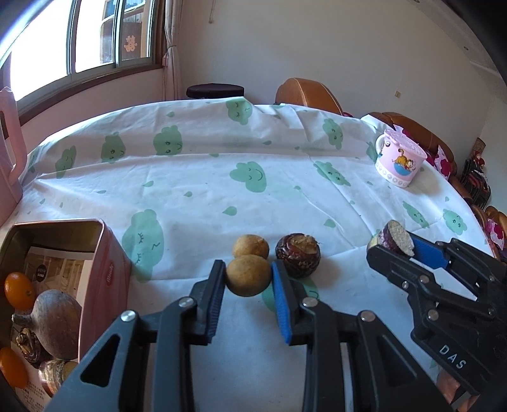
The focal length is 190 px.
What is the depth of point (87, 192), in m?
0.177
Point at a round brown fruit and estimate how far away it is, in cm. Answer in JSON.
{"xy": [249, 273], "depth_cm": 10.5}
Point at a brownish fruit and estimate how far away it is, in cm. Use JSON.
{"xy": [298, 251], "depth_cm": 14.1}
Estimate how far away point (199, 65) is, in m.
1.722
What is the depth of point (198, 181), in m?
0.216
